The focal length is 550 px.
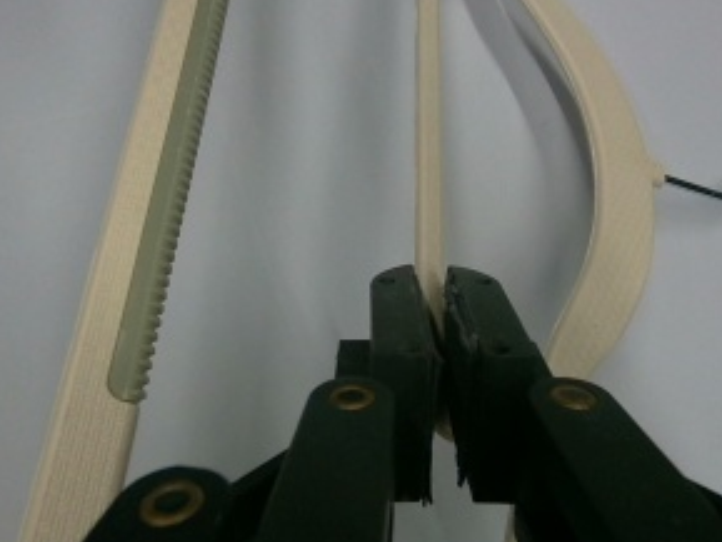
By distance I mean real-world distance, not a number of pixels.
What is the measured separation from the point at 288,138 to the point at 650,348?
0.118 m

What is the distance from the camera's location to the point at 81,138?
0.148 meters

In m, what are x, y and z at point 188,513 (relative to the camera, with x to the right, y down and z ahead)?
(-0.017, 0.023, 0.053)

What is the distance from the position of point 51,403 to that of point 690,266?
17.5 cm

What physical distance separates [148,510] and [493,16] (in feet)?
0.574

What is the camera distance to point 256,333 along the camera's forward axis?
5.40 inches

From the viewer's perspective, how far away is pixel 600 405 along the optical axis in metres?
0.065

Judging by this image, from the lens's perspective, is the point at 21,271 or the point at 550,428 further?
the point at 21,271

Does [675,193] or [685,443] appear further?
[675,193]

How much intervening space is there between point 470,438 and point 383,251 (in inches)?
3.12

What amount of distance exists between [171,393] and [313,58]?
0.103 metres

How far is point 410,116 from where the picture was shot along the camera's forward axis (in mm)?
161

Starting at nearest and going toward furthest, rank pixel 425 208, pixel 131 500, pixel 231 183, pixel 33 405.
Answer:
pixel 131 500 → pixel 425 208 → pixel 33 405 → pixel 231 183

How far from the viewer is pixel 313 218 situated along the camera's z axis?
0.486ft

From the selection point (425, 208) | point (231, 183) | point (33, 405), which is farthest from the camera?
point (231, 183)

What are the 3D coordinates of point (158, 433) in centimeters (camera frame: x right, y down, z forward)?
(-4.7, 3.8, 12.8)

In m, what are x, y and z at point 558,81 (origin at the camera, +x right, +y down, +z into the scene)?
(0.063, -0.061, 0.172)

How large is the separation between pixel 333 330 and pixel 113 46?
10.3 centimetres

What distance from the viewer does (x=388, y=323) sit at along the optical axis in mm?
80

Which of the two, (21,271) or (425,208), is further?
(21,271)

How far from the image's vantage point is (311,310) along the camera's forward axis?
14.1 cm

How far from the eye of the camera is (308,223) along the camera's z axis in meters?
0.148

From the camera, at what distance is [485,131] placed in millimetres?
163
